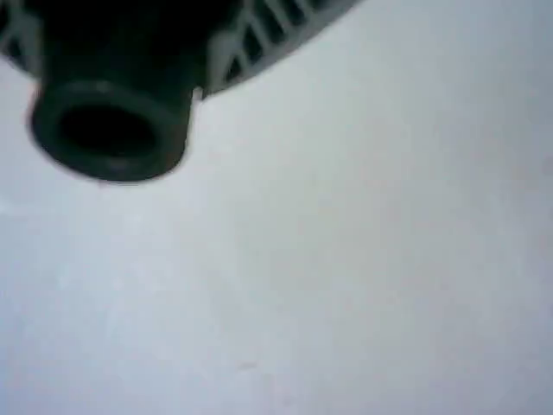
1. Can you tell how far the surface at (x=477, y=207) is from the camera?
Around 217mm
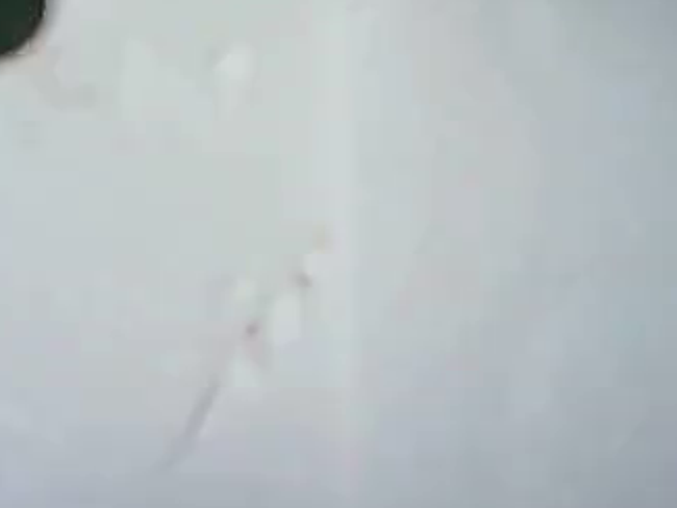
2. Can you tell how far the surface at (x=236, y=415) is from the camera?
Around 244mm
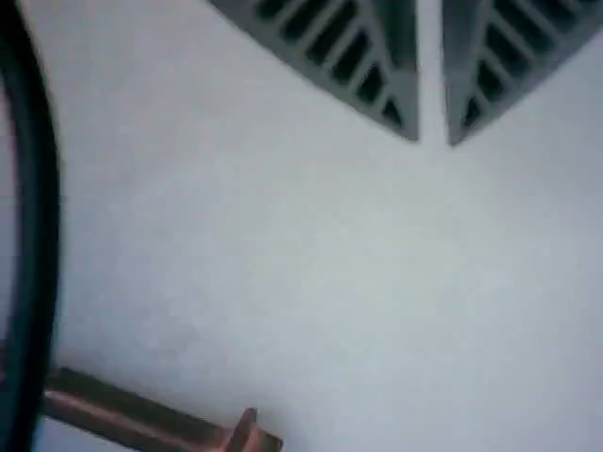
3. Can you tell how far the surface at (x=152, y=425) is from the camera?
Around 142mm
